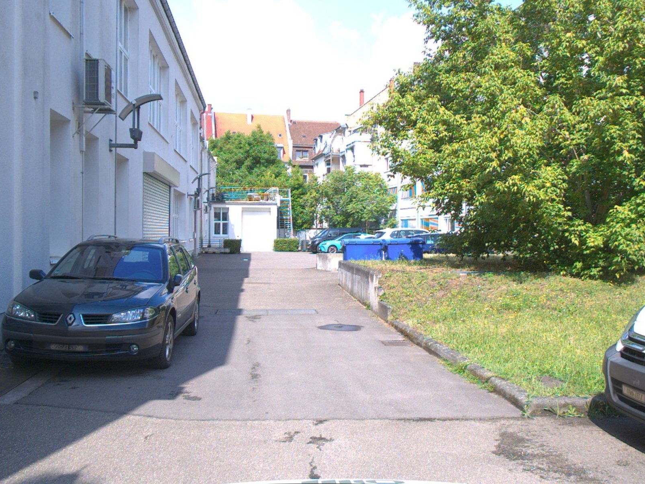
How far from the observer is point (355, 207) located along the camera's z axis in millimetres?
60082

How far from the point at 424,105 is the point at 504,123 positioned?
4.20 metres

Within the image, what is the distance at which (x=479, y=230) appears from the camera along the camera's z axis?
17236 mm

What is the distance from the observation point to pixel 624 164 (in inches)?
510

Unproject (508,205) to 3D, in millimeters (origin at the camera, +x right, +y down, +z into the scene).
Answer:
(3876, -719, 13611)

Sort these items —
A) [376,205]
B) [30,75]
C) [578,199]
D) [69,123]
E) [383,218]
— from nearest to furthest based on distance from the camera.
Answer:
[30,75] < [69,123] < [578,199] < [376,205] < [383,218]

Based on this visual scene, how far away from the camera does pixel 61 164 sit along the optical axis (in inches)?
401

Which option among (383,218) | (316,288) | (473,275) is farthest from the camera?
(383,218)

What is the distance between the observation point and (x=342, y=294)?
17425 mm

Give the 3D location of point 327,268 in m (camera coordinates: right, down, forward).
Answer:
(0.19, 1.07, 27.14)

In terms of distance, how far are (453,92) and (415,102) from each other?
1891 mm

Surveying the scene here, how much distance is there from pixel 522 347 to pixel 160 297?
4683 mm

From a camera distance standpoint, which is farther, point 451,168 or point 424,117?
point 424,117

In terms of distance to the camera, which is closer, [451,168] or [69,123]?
[69,123]

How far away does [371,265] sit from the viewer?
16418 millimetres

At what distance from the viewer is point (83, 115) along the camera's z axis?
11685 mm

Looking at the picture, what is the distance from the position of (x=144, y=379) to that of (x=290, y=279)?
15.5m

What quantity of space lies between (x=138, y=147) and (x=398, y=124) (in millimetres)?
7168

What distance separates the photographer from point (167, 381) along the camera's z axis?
692 cm

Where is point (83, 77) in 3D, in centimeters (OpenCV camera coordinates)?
(-430, -282, 1168)

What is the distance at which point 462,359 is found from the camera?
8135mm

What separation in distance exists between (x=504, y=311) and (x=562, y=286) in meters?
2.09

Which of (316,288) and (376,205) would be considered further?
(376,205)
